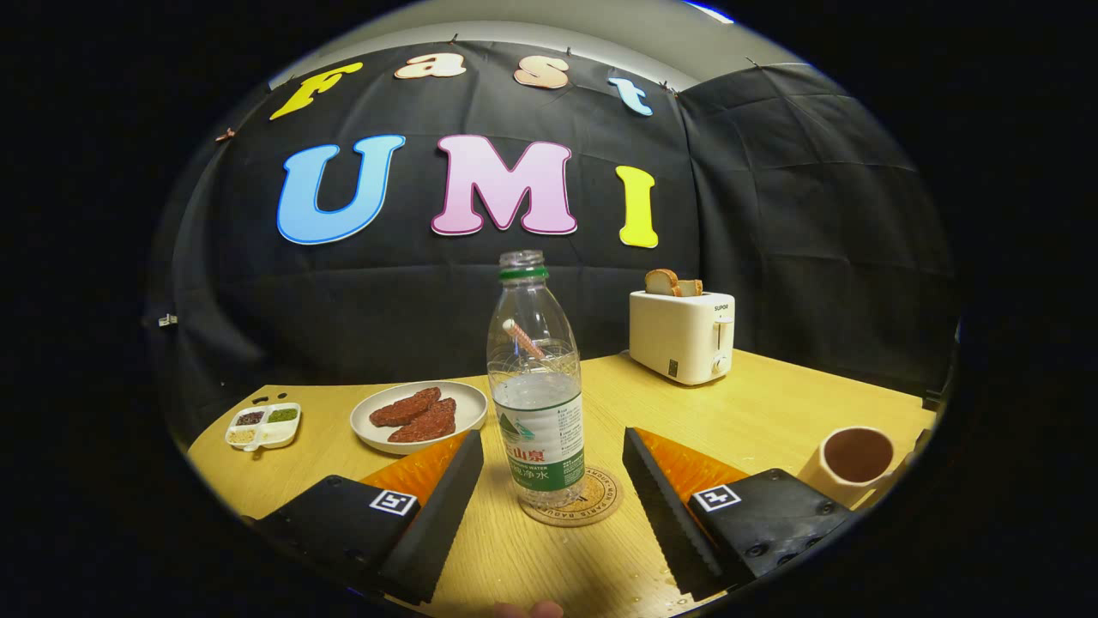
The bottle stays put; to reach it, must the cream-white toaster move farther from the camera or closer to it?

Closer

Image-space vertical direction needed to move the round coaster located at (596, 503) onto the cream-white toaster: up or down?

Up

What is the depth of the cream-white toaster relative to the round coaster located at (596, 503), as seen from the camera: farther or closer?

Farther

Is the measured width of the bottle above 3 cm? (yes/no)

Yes

